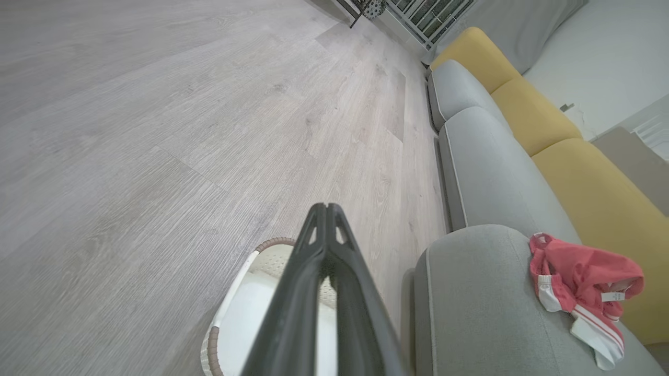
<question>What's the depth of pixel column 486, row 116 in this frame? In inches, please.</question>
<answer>Approx. 60.3 in.</answer>
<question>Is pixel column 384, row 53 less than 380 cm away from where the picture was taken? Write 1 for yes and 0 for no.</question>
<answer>1</answer>
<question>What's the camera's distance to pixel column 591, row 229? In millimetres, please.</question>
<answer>Approx. 1162 mm.</answer>
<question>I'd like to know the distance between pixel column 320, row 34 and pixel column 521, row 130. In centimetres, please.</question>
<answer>Approx. 169.2 cm.</answer>
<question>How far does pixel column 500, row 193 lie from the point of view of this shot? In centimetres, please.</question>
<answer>Approx. 101.5 cm.</answer>
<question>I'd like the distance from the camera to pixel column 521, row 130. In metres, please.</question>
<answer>Approx. 1.959 m.</answer>
